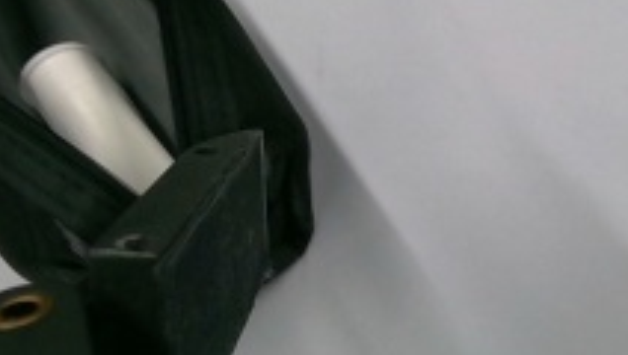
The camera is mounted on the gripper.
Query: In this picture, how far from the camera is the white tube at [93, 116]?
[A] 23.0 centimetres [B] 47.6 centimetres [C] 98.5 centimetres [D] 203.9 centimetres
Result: A
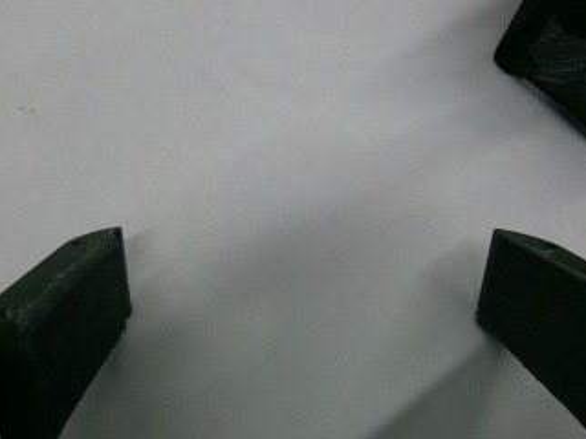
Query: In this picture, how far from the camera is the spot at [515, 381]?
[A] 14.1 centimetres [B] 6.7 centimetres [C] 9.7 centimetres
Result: C
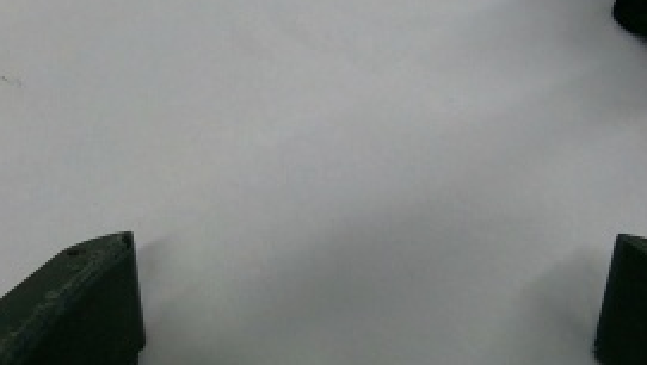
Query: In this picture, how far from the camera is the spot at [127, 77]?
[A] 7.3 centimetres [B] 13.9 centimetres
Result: B
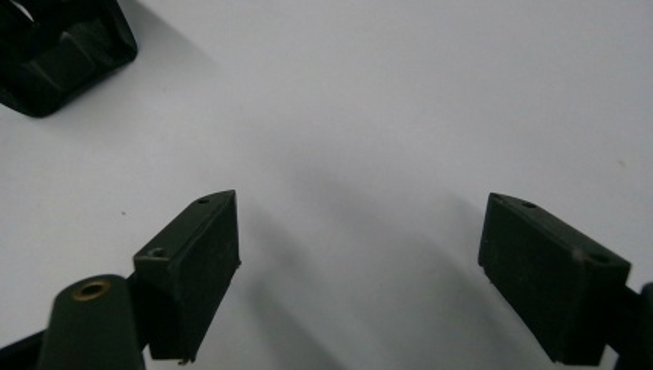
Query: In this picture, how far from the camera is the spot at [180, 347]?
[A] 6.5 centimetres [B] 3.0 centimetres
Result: A
